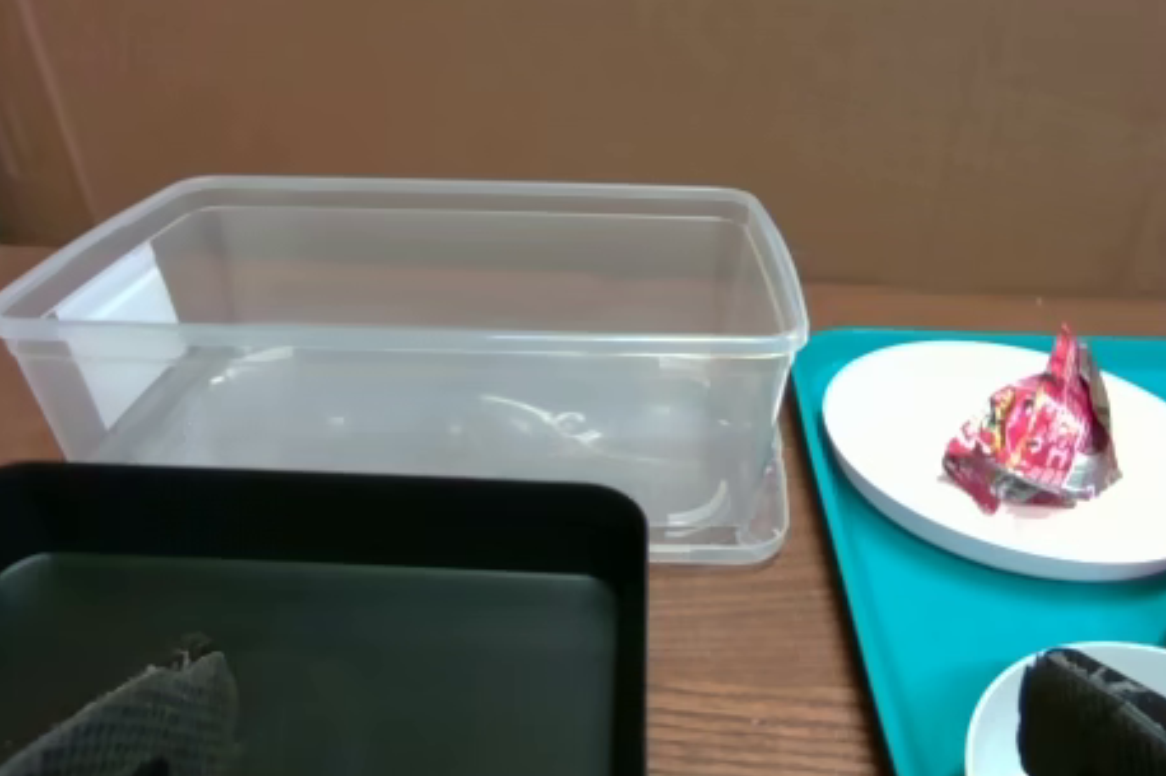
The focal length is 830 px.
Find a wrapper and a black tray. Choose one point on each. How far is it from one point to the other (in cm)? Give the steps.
Wrapper: at (1045, 421), depth ≈ 36.2 cm
Black tray: at (250, 642), depth ≈ 30.1 cm
Gap across the image ≈ 33.1 cm
Depth gap = 36.2 - 30.1 = 6.1 cm
Distance = √(gap across the image² + depth gap²) = √(33.1² + 6.1²) = 33.7 cm
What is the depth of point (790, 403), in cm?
45.6
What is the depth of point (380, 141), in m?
0.588
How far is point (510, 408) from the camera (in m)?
0.315
